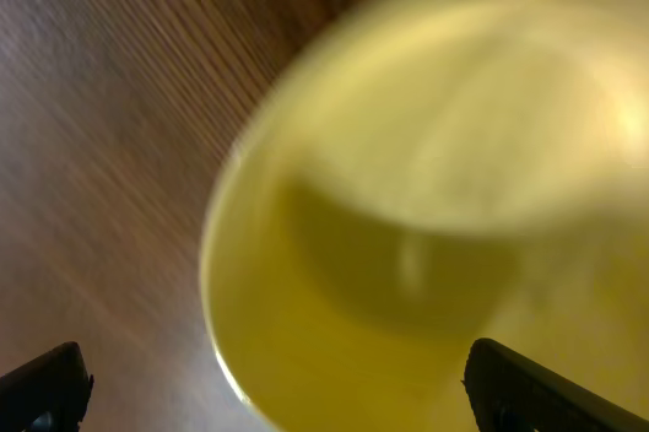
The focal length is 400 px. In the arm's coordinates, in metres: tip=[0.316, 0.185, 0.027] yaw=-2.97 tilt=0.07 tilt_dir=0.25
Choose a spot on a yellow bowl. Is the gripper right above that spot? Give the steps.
Yellow bowl: pixel (357, 289)
Going straight down, the gripper lands at: (281, 325)
Offset right in the image ≈ 0.023 m
Offset up in the image ≈ -0.002 m
Image right, in the arm's axes = (cos(yaw), sin(yaw)) = (cos(-2.97), sin(-2.97)) = (-0.985, -0.171)
Image up, in the arm's axes = (-sin(yaw), cos(yaw)) = (0.171, -0.985)
Move = offset right · image right + offset up · image up = 0.023 · (-0.985, -0.171) + (-0.002) · (0.171, -0.985) = (-0.023, -0.002) m
Target = tip + move = (0.316, 0.185) + (-0.023, -0.002) = (0.293, 0.183) m
Distance to move = √((-0.023)² + (-0.002)²) = 0.023 m
Lined up (within 0.02 m)? 0.023 ≥ 0.02, so no
